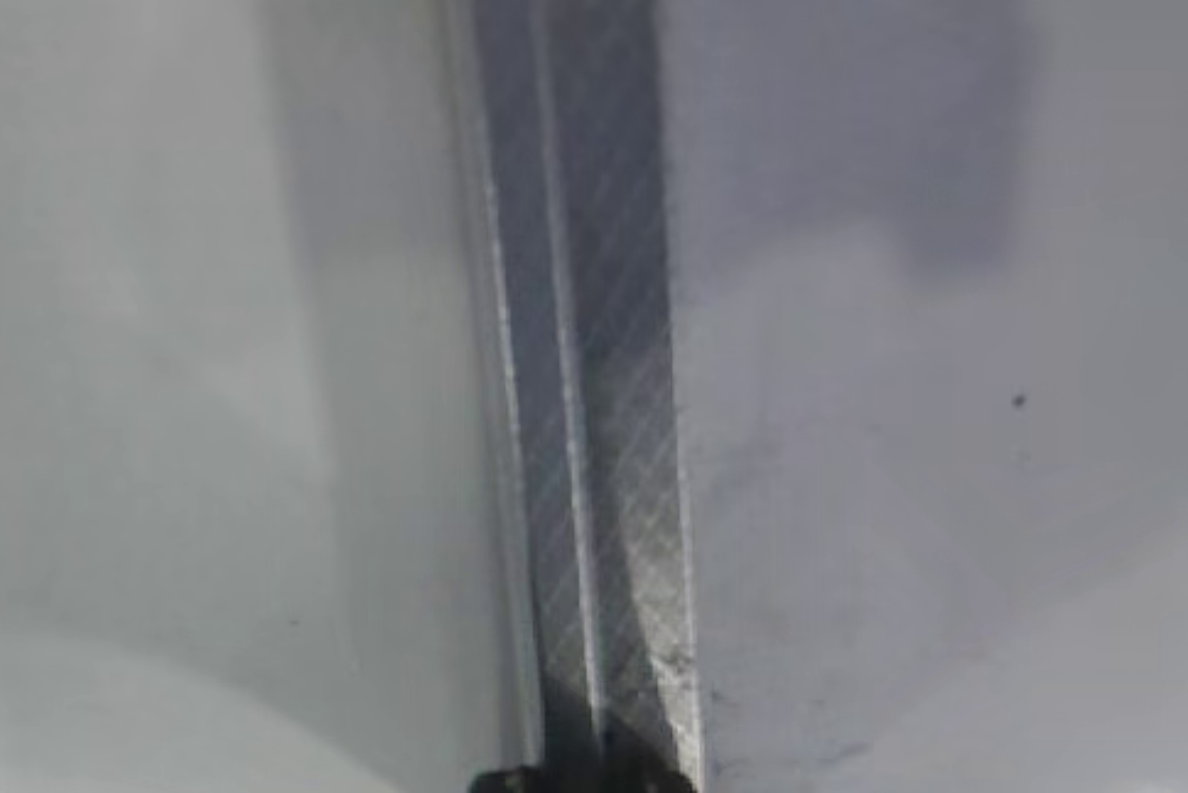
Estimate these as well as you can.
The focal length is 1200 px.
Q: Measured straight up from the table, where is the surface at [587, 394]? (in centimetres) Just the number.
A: 0.0
